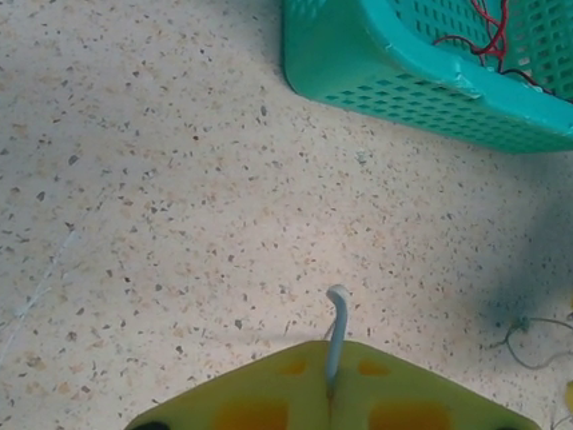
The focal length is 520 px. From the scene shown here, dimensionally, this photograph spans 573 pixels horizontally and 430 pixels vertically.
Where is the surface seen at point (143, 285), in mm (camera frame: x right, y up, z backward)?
(-57, -28, -216)

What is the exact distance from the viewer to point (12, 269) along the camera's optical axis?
19.4 cm

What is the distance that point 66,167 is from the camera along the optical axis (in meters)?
0.21

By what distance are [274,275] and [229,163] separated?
0.06 meters

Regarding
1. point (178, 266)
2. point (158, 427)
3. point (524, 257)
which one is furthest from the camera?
point (524, 257)

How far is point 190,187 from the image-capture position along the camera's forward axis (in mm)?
235

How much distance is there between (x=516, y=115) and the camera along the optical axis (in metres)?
0.20

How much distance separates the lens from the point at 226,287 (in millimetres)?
234

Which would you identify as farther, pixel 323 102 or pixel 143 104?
pixel 323 102

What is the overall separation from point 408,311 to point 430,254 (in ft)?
0.13

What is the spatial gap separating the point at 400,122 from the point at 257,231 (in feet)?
0.37

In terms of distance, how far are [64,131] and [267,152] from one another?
3.64 inches

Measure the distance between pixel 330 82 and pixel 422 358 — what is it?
15.6 cm

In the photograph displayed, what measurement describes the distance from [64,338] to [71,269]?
0.03m

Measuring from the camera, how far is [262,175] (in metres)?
0.26

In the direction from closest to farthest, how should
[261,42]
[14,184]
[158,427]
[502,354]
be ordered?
[158,427], [14,184], [261,42], [502,354]

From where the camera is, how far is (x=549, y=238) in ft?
1.21

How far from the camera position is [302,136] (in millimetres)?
272

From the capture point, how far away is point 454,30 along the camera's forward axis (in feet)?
1.18

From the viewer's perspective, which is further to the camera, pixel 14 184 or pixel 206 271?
pixel 206 271

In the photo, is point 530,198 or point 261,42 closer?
point 261,42

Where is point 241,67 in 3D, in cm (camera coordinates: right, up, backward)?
(-2.3, 7.5, -26.1)

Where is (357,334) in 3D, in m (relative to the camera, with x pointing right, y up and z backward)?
(0.036, -0.060, -0.264)
